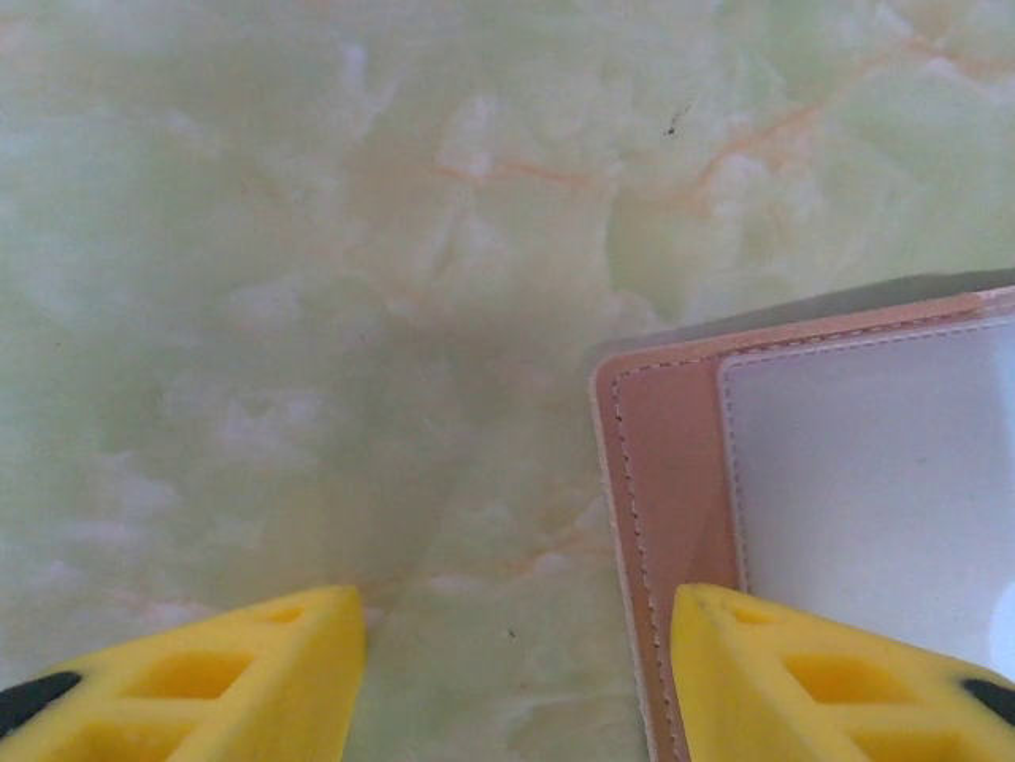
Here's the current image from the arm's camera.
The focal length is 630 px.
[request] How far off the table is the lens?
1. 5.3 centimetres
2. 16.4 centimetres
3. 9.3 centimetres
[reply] 3
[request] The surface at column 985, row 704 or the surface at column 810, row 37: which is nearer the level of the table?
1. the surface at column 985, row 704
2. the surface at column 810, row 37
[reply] 2
